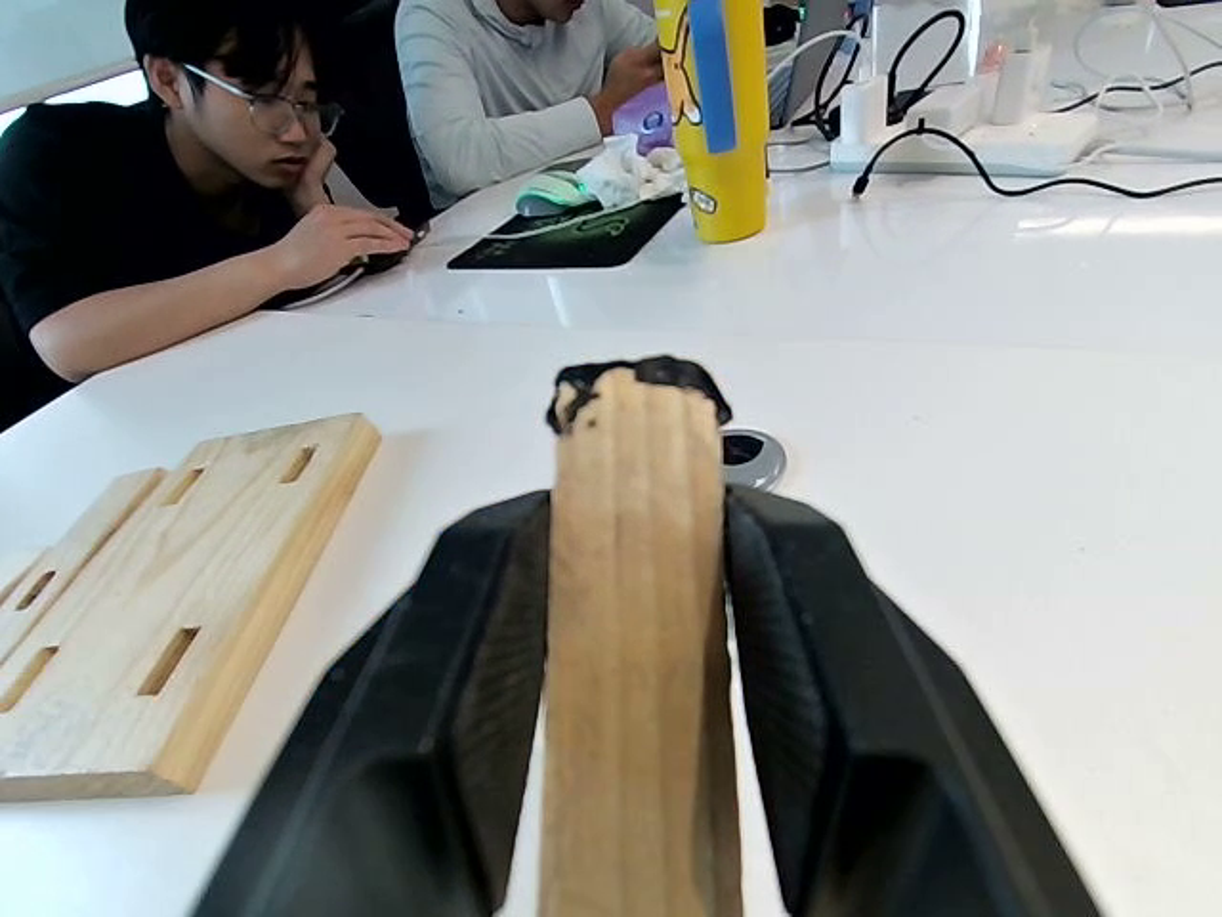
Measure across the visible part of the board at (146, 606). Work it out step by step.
Real span ≈ 23.6 cm
Endpoints: (45, 797), (237, 436)
Span in pixels = √((237 − 45)² + (797 − 436)²) = 409 px
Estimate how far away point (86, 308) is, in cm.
62.0
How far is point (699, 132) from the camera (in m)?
0.486
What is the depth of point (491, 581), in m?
0.065
